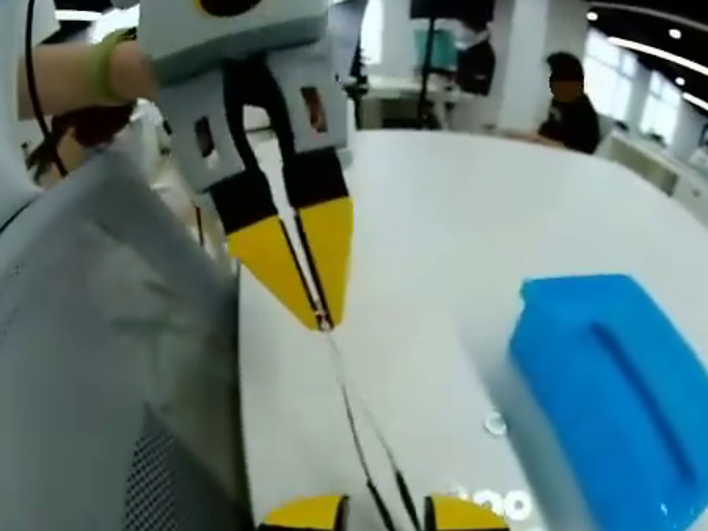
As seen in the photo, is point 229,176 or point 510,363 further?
point 510,363

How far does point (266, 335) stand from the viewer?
0.220 metres

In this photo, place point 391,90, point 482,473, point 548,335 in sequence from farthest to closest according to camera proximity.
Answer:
point 391,90 → point 548,335 → point 482,473

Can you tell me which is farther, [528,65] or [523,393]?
[528,65]

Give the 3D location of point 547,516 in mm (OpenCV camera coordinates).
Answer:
(99, 124, 113)

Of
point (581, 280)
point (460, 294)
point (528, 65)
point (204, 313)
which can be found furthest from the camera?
point (528, 65)

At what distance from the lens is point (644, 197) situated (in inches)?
23.46

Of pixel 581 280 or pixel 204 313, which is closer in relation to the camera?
pixel 581 280

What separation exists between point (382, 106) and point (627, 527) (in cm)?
292.5

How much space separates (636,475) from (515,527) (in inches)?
2.63

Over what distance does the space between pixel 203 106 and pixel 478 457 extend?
0.211 meters

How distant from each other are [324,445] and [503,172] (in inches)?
21.00

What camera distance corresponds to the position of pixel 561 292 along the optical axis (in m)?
0.189

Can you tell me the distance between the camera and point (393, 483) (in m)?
0.138

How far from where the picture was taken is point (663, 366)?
0.153m

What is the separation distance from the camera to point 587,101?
130.3 cm

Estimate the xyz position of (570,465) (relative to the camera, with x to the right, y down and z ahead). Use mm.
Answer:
(123, 108, 133)

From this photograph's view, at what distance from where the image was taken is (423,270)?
0.919 ft

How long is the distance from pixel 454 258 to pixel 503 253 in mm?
57

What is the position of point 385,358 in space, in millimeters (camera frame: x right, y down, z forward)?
(20, 59, 204)

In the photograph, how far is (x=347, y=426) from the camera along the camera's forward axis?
0.541ft

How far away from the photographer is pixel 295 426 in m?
0.165

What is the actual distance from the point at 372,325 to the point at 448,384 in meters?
0.067
